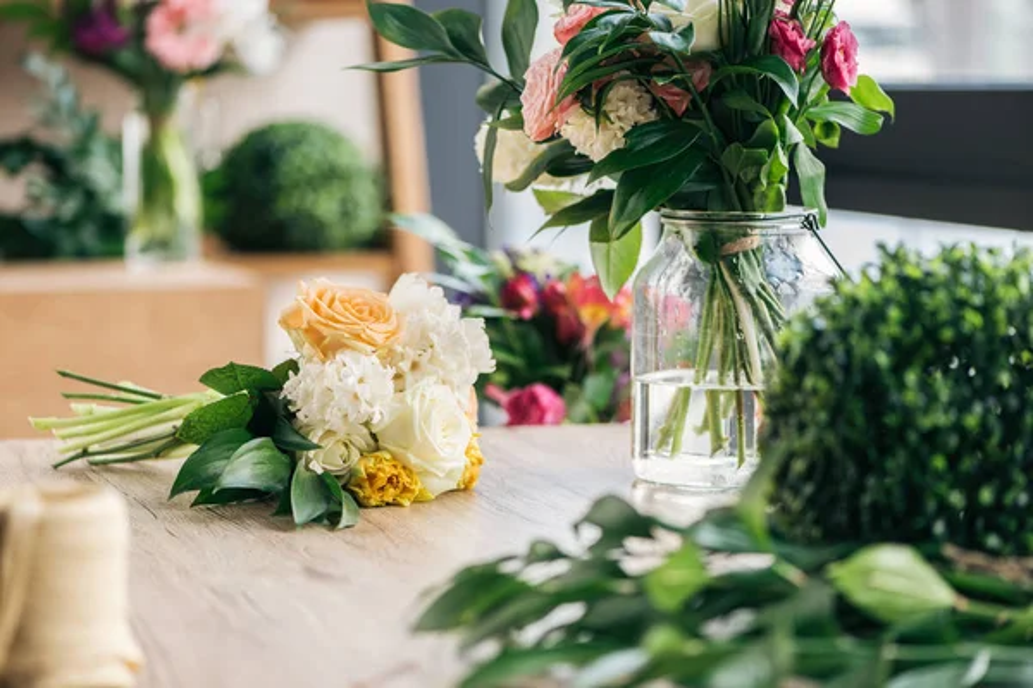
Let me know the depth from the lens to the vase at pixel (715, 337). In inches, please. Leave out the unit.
58.6

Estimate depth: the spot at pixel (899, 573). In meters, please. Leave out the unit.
1.125

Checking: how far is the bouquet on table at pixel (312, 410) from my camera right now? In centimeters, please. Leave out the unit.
148.2

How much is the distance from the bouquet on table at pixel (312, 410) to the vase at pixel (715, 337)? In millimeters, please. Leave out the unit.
274

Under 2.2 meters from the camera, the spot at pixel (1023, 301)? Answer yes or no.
Yes

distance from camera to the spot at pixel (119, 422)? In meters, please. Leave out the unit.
1.658

